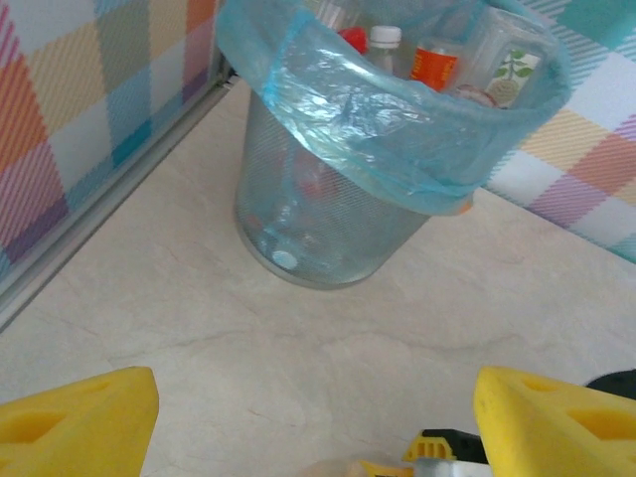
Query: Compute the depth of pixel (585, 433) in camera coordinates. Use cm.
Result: 6.1
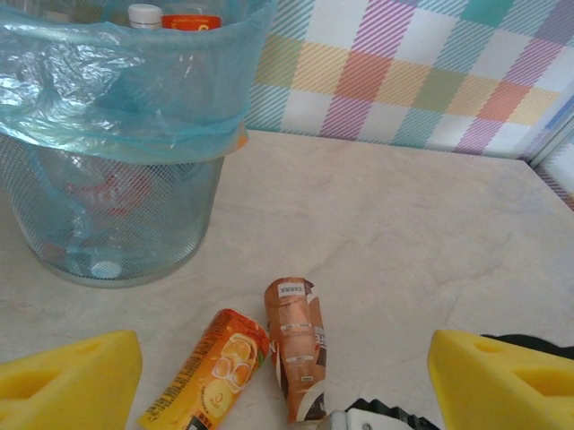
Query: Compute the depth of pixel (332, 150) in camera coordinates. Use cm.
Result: 68.5
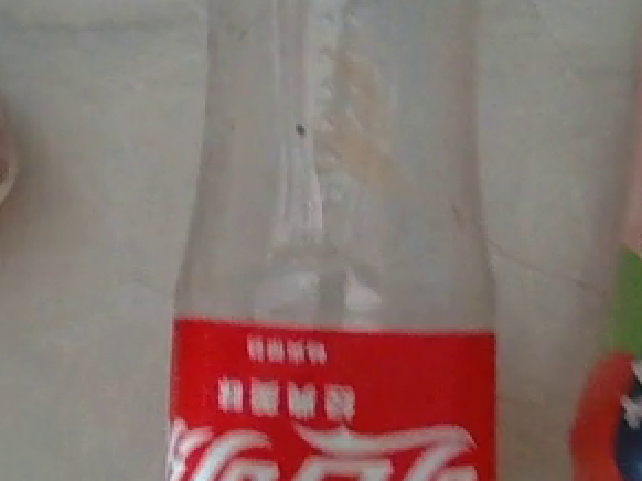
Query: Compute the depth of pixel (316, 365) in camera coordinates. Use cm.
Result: 15.0
